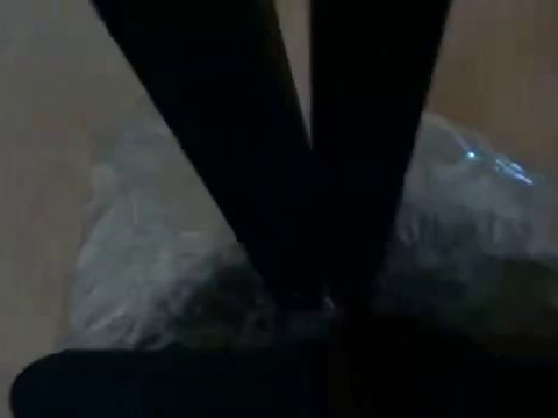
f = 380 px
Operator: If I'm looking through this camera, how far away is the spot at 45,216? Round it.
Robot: Looks like 6 inches.
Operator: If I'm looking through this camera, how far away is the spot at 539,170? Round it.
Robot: Looks like 6 inches.
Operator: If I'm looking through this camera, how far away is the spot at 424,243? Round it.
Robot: Looks like 6 inches.
